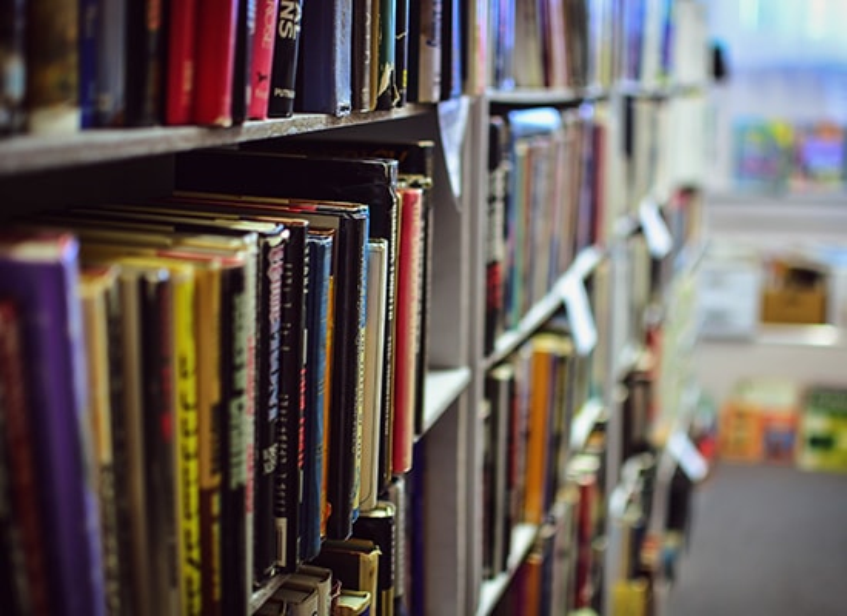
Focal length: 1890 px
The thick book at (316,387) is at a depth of 135 cm.
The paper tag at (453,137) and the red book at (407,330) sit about 25 cm from each other.
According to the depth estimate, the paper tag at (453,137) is 171 cm from the camera.
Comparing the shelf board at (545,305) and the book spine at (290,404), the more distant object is the shelf board.
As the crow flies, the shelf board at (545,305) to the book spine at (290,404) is 90 cm.
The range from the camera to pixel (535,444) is 212 cm.
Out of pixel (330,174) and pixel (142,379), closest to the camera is pixel (142,379).
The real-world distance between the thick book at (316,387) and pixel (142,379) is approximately 22 cm.
